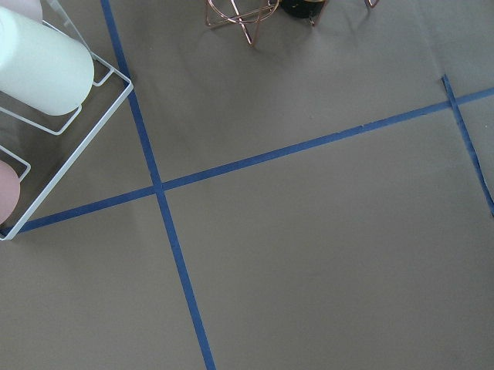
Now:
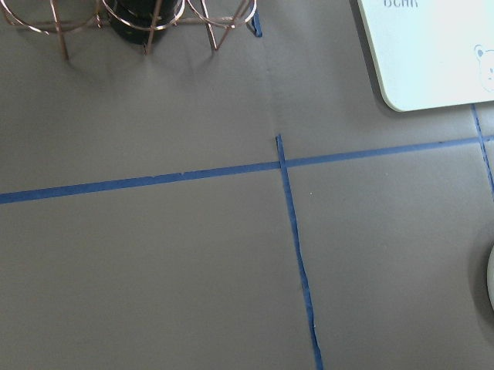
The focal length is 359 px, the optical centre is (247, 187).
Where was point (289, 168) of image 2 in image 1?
[460, 105]
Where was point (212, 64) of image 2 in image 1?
[370, 21]
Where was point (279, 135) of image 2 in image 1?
[444, 75]
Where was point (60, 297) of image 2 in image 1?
[287, 241]
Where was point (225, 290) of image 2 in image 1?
[419, 225]
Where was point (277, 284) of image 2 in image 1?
[467, 216]
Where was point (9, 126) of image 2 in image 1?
[223, 109]
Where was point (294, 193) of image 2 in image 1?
[469, 128]
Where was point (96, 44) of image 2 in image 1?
[271, 27]
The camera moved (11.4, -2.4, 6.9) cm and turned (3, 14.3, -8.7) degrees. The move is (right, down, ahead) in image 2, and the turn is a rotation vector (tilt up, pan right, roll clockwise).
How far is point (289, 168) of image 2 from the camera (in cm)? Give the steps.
Same point in image 1: (460, 105)
Lens distortion: small
Without the rotation = (460, 105) rotated by (-3, -14.3, 8.7) degrees = (359, 155)
Parallax in x = 359 - 289 = 70 px
Pixels from centre = 359 - 247 = 112 px
Depth = (focal length * move right - pixels from centre * move ahead) / parallax = (359 * 11.4 - 112 * 6.9) / 70 = (4092.6 - 772.8) / 70 = 3319.8 / 70 = 47.4 cm
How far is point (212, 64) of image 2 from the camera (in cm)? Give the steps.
Same point in image 1: (370, 21)
Lens distortion: small
Without the rotation = (370, 21) rotated by (-3, -14.3, 8.7) degrees = (295, 64)
Parallax in x = 295 - 212 = 83 px
Pixels from centre = 295 - 247 = 48 px
Depth = (focal length * move right - pixels from centre * move ahead) / parallax = (359 * 11.4 - 48 * 6.9) / 83 = (4092.6 - 331.2) / 83 = 3761.4 / 83 = 45.3 cm
